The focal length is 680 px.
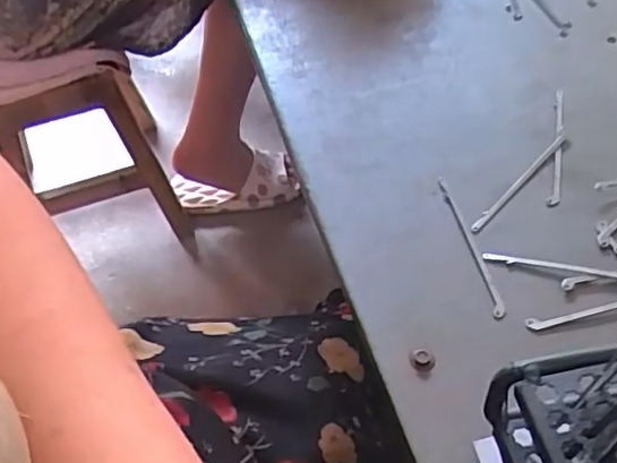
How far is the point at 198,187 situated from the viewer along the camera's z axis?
1107 millimetres

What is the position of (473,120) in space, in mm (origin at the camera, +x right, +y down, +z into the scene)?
(117, -78, 487)

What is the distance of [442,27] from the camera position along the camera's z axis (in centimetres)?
56.4

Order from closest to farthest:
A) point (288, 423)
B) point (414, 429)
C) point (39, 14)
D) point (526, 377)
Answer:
point (526, 377)
point (414, 429)
point (288, 423)
point (39, 14)

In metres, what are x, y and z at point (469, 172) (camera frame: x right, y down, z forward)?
(0.108, -0.039, 0.460)

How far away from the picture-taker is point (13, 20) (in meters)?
0.752

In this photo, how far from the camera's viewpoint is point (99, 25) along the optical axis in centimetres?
82.4

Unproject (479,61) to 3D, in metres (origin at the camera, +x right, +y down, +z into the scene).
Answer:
(0.131, -0.130, 0.531)

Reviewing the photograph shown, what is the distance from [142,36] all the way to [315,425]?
61.5cm

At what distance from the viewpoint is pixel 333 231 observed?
0.435 meters

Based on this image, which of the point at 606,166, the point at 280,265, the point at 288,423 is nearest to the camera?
the point at 288,423

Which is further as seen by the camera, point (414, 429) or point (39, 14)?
point (39, 14)

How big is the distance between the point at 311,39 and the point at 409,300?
10.34 inches

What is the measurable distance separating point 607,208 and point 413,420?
19.0cm

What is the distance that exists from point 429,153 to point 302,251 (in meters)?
0.600

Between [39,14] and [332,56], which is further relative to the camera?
[39,14]

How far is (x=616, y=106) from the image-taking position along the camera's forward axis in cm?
49.5

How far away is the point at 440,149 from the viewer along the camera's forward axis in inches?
18.46

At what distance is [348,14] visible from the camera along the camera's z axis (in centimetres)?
58.3

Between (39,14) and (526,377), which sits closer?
(526,377)

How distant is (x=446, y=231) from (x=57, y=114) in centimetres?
58.7

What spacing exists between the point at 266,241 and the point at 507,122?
2.063 feet

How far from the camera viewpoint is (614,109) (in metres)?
0.493
